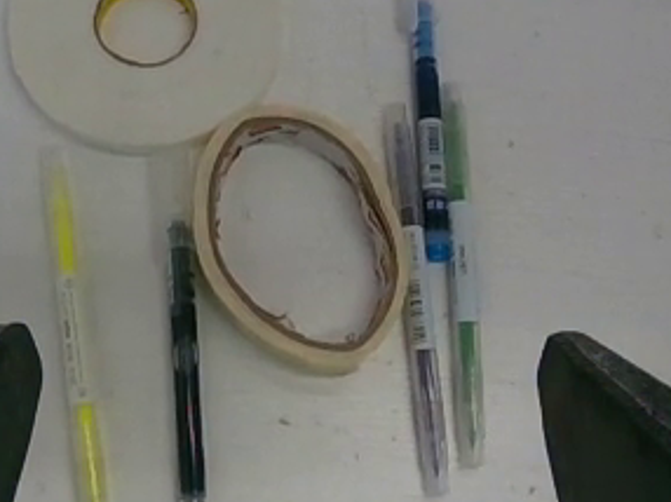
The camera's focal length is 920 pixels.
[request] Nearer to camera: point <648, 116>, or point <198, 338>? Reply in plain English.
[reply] Point <198, 338> is closer.
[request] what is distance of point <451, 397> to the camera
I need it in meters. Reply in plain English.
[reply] Somewhere near 0.347 m.
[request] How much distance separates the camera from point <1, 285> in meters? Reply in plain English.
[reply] 0.338 m, roughly.
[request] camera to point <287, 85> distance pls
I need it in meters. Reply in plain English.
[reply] That's 0.376 m.
